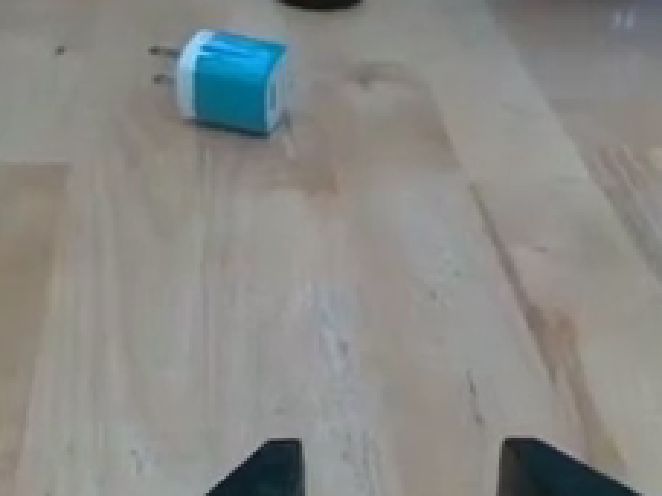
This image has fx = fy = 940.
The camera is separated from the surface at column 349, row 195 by 326 millimetres.
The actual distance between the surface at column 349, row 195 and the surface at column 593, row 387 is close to 110 millimetres.
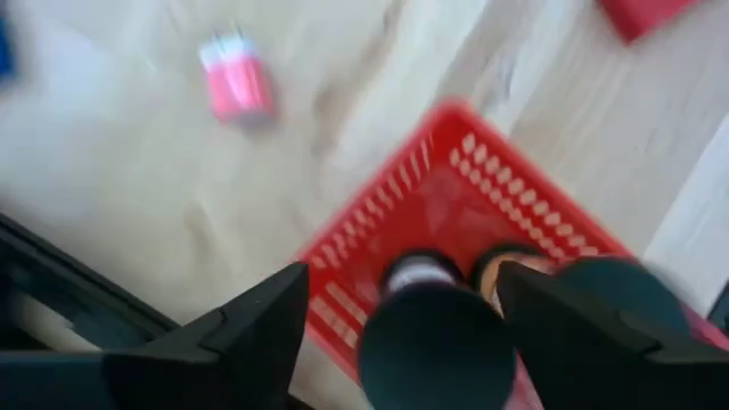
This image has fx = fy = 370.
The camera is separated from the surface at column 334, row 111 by 205 millimetres.
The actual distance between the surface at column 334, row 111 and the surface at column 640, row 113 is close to 161 millimetres.
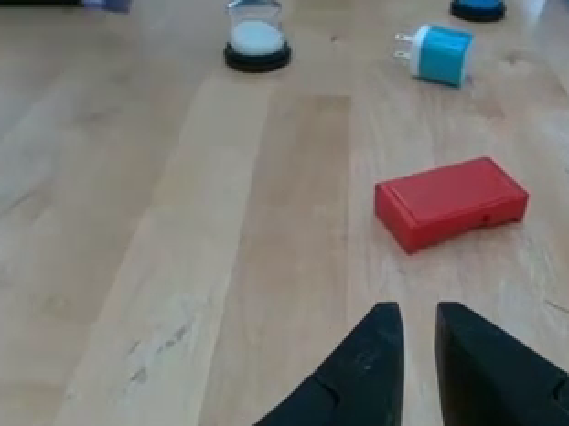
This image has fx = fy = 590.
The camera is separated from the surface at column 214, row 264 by 252 millimetres.
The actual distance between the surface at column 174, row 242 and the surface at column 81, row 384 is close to 75 millimetres.
